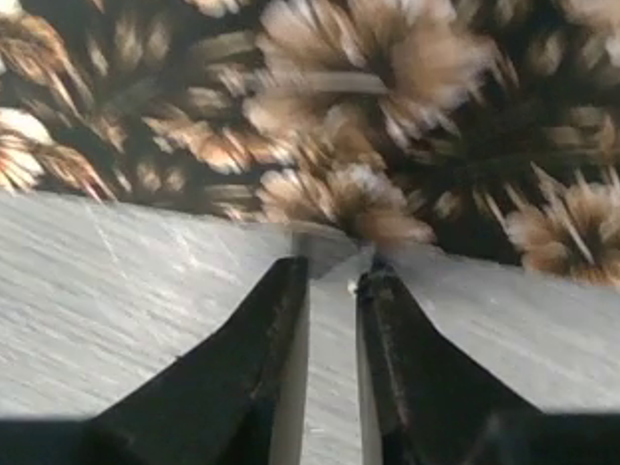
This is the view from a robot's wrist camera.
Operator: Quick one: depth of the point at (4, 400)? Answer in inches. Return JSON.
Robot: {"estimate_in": 8.5}
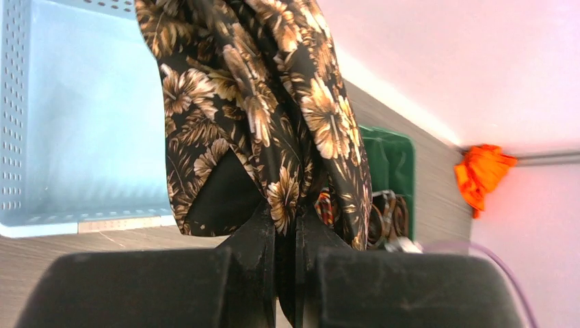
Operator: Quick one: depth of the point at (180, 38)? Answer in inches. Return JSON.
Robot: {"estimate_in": 4.5}
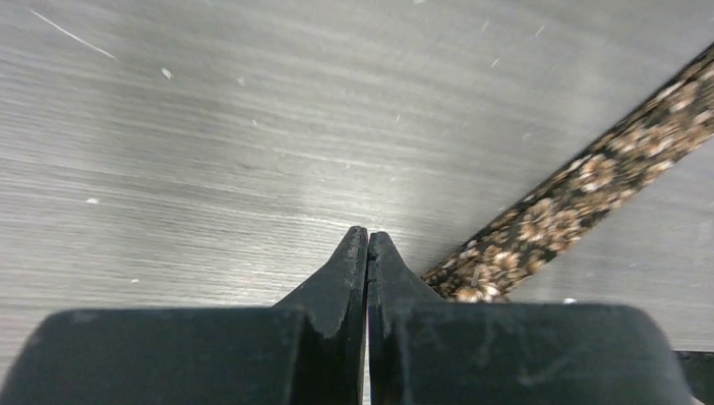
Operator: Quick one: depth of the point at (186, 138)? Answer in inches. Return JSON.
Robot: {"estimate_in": 9.0}
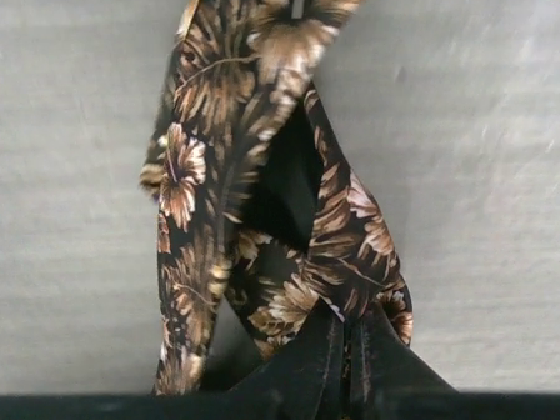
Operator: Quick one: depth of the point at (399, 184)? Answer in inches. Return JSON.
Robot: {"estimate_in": 5.8}
